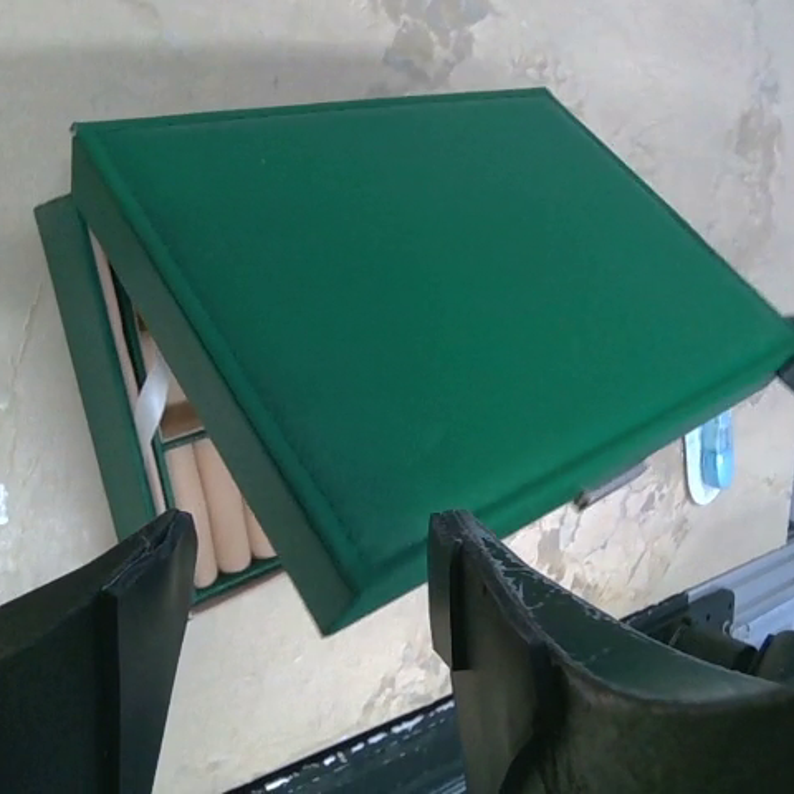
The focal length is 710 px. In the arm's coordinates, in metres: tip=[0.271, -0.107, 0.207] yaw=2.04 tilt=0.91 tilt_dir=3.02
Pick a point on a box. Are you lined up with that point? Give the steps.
Box: pixel (452, 323)
Spot straight below the gripper: (69, 418)
Offset right in the picture ~ 0.072 m
Offset up in the picture ~ 0.042 m
Picture right, in the arm's axes = (cos(yaw), sin(yaw)) = (cos(2.04), sin(2.04)) = (-0.452, 0.892)
Picture up, in the arm's axes = (-sin(yaw), cos(yaw)) = (-0.892, -0.452)
Move = offset right * picture right + offset up * picture up = 0.072 * (-0.452, 0.892) + 0.042 * (-0.892, -0.452) = (-0.070, 0.045) m
Goal = tip + move = (0.271, -0.107) + (-0.070, 0.045) = (0.201, -0.062) m
Length of the move = sqrt((-0.070)**2 + 0.045**2) = 0.083 m
Lined up (within 0.02 m)? 0.083 >= 0.02, so no
